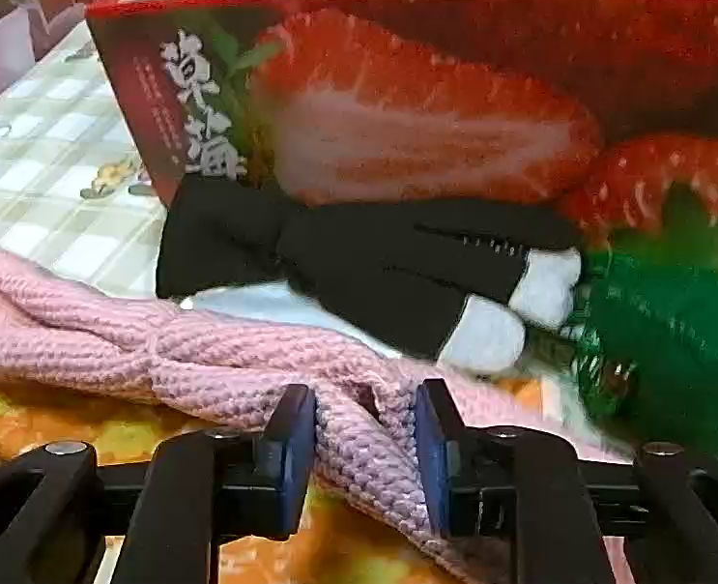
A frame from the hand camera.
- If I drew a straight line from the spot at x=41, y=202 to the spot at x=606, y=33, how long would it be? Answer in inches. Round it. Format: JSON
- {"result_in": 15}
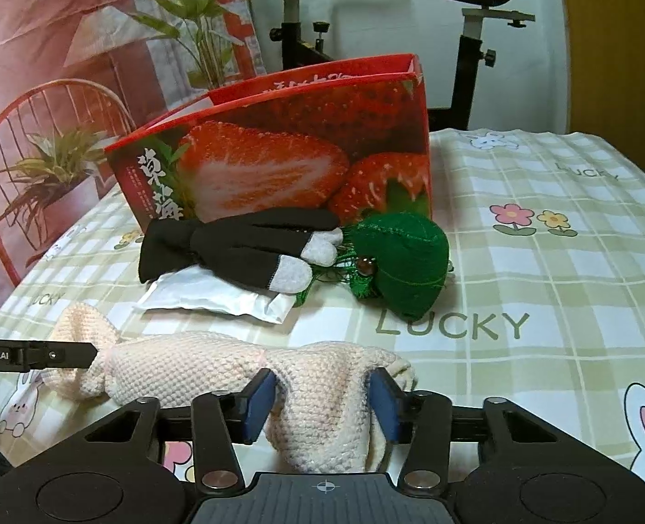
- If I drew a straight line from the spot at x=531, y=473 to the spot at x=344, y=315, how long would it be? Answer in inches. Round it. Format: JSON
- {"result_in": 7}
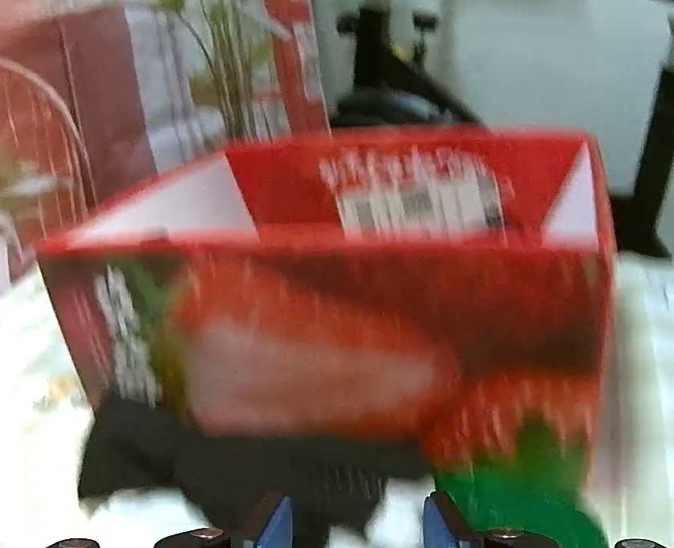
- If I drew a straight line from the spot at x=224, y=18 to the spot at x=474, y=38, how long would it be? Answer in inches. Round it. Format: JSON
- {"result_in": 25}
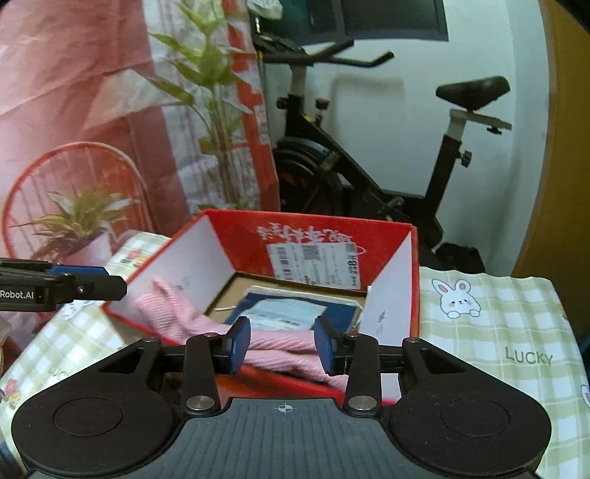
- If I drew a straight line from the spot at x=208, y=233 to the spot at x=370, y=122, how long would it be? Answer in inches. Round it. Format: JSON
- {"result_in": 38}
